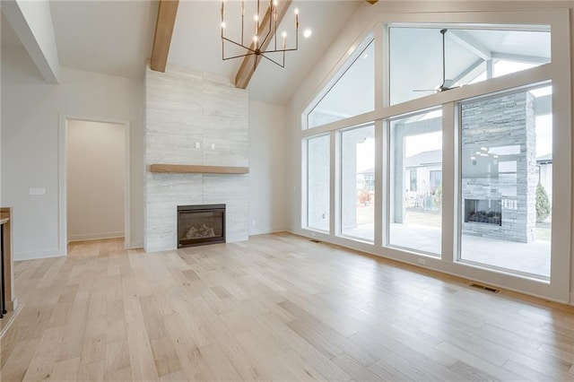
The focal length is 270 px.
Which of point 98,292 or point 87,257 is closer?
point 98,292

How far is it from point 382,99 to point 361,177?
151 cm

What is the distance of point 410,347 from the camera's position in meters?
2.12

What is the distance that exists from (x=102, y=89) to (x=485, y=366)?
686 cm

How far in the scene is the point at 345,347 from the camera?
2.13 meters

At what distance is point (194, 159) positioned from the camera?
18.4ft

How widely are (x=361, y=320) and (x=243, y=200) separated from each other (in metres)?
4.27

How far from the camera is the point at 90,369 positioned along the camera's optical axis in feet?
6.14

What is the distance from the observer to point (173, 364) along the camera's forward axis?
1.93m

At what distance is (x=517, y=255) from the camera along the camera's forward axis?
3.44 meters

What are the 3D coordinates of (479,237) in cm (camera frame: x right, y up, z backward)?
(268, -64, -378)

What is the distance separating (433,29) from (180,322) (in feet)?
17.4

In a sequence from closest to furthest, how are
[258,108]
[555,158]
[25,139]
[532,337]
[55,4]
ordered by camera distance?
1. [532,337]
2. [555,158]
3. [55,4]
4. [25,139]
5. [258,108]

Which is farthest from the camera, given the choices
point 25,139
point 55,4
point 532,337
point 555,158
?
point 25,139

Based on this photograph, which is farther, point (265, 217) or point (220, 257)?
point (265, 217)

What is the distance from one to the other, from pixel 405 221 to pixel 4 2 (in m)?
5.60

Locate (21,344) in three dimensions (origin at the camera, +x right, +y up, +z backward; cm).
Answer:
(-210, -122, -215)

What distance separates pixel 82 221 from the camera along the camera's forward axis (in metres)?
6.27

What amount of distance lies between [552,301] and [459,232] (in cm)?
120

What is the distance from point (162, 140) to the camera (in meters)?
5.30

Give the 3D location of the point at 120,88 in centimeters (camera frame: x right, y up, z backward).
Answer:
(-336, 207, -547)

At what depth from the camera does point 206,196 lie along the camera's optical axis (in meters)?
5.84
